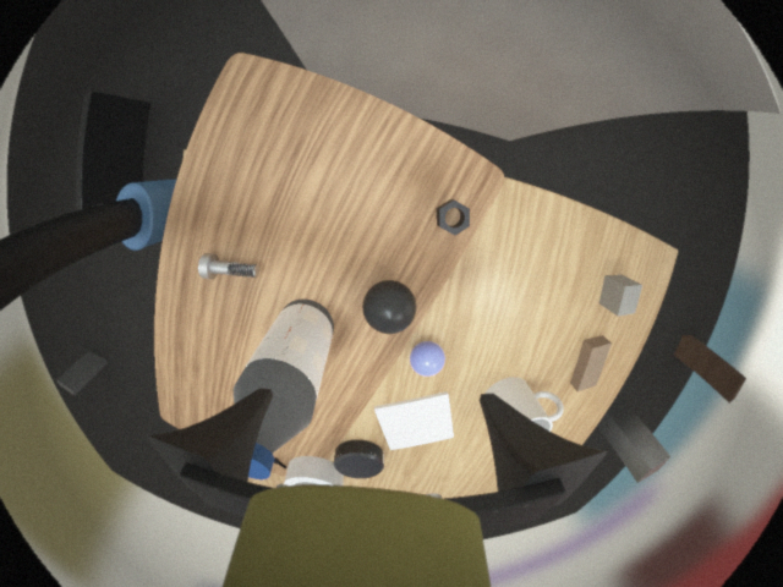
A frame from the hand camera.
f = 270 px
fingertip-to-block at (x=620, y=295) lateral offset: Right: 0.32 m.
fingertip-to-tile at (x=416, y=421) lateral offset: Right: 0.04 m.
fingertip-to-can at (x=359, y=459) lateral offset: Left: 0.05 m.
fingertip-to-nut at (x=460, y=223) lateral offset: Right: 0.08 m.
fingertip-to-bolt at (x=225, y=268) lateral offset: Left: 0.18 m.
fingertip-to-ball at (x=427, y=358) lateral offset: Right: 0.05 m.
